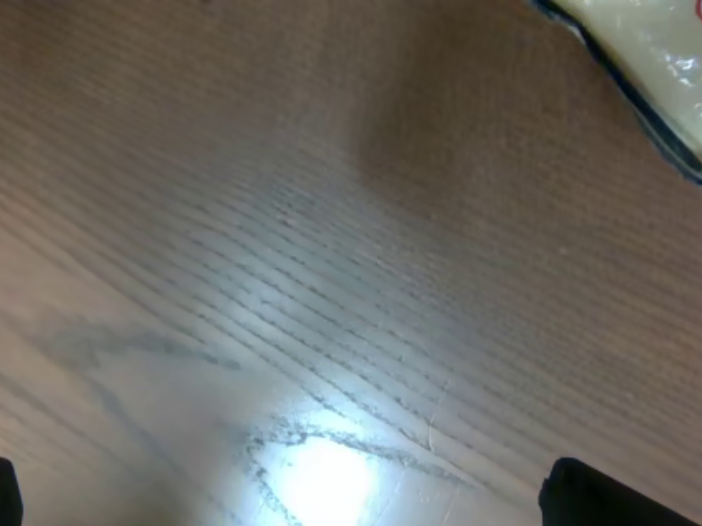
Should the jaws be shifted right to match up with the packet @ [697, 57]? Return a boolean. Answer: true
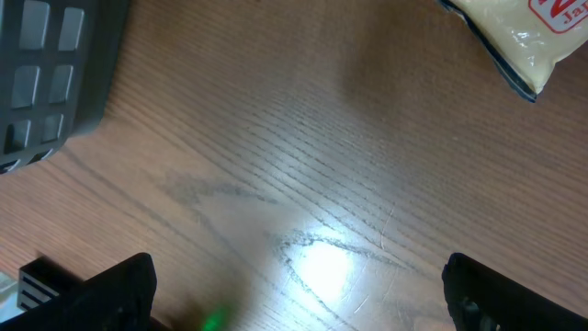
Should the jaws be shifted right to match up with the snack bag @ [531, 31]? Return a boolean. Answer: true
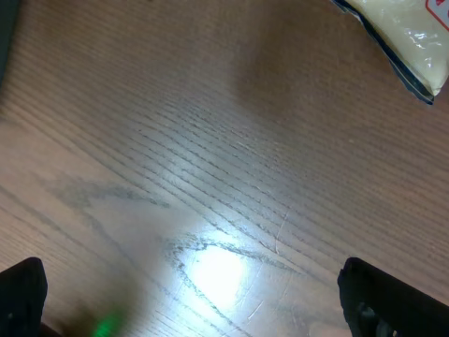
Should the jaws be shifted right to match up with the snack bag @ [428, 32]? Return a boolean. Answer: true
